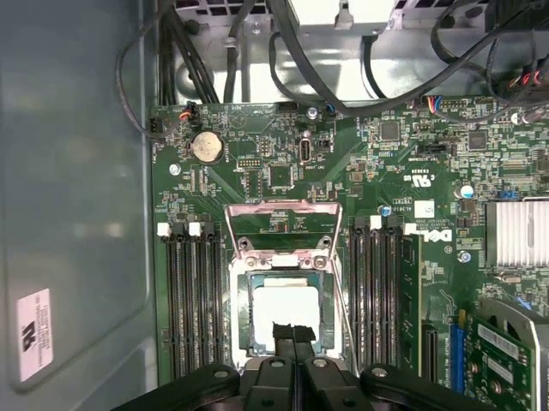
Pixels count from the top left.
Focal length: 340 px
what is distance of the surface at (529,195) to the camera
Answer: The depth is 22.8 cm.
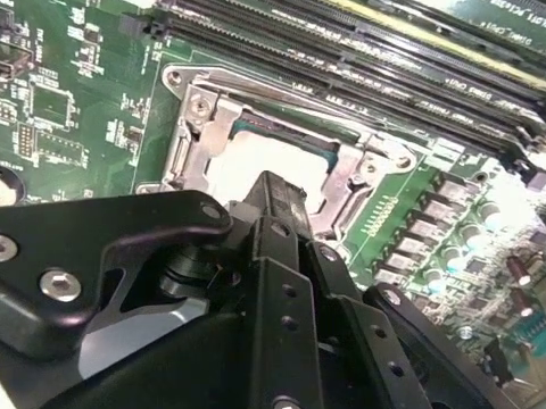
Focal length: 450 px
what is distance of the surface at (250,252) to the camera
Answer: The depth is 10.9 cm.
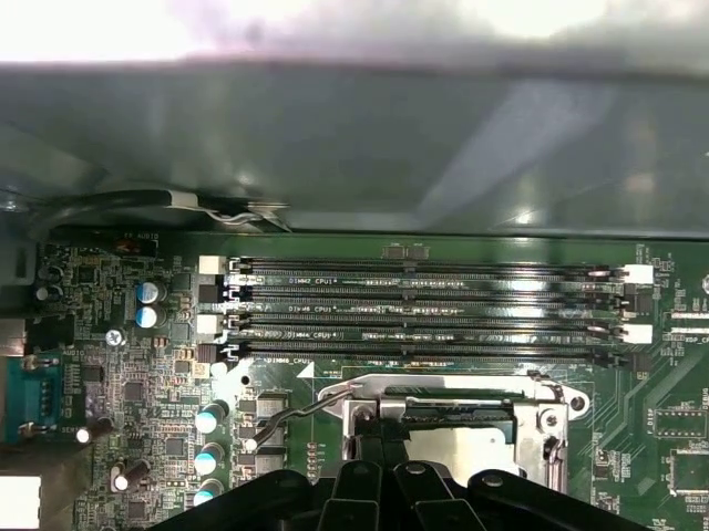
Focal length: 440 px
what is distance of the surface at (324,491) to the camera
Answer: The depth is 10.5 cm.
